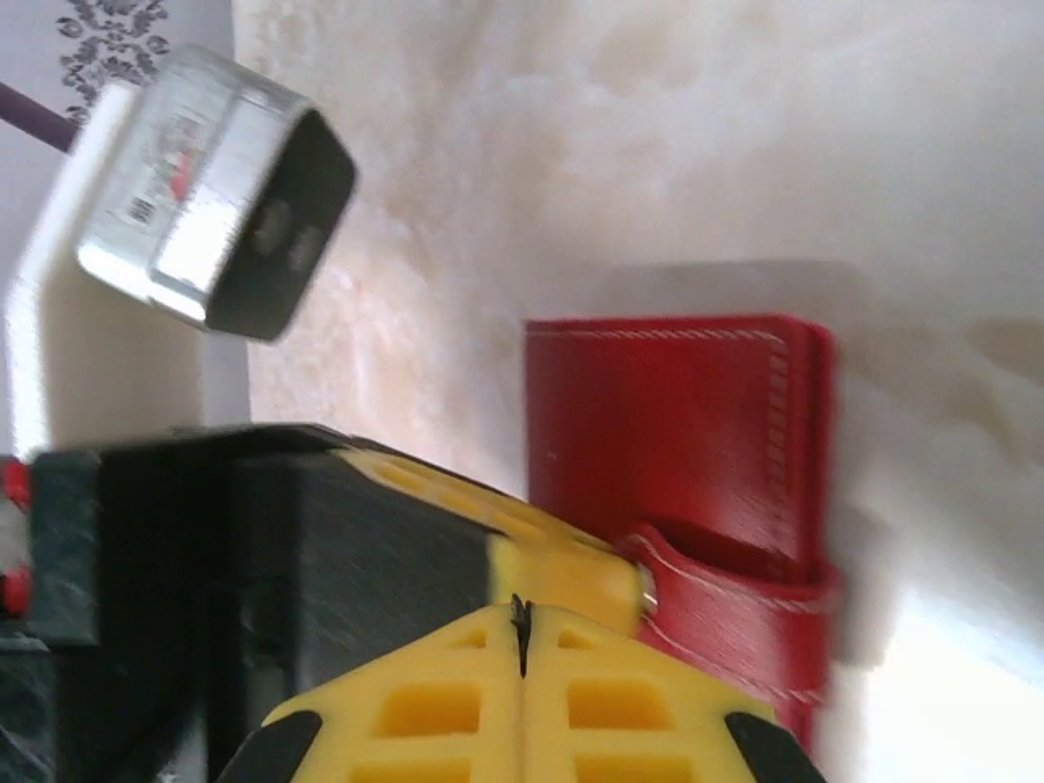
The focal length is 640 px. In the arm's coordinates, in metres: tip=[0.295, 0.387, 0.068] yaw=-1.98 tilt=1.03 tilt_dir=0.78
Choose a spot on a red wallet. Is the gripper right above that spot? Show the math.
Red wallet: at (679, 431)
Spot straight below the gripper: (697, 584)
Offset right in the image: about -0.009 m
Offset up in the image: about 0.026 m
Image right, in the arm's axes = (cos(yaw), sin(yaw)) = (cos(-1.98), sin(-1.98)) = (-0.398, -0.917)
Image up, in the arm's axes = (-sin(yaw), cos(yaw)) = (0.917, -0.398)
Move = offset right * image right + offset up * image up = -0.009 * (-0.398, -0.917) + 0.026 * (0.917, -0.398) = (0.027, -0.002) m
Target = tip + move = (0.295, 0.387) + (0.027, -0.002) = (0.322, 0.385) m
Length of the move = sqrt(0.027^2 + (-0.002)^2) = 0.027 m
Lined up (within 0.02 m)? 0.027 >= 0.02, so no
